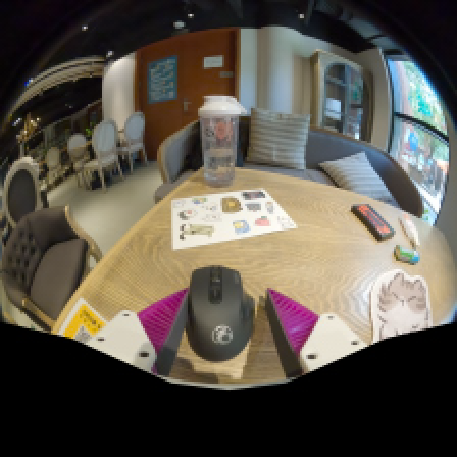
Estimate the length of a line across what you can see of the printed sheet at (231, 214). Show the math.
Actual span ≈ 22.3 cm
Edges: (171, 225), (280, 206)
Apparent span = sqrt((280 - 171)^2 + (225 - 206)^2) = 111 px
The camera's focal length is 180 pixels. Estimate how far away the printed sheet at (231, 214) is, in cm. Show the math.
Depth = focal length * actual span / apparent span = 180 * 22.3 / 111 = 36.2 cm
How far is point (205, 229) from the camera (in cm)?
30.8
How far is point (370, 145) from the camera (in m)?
1.00
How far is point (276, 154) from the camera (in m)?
1.14
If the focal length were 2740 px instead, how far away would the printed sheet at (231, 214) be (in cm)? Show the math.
Depth = focal length * actual span / apparent span = 2740 * 22.3 / 111 = 550.5 cm
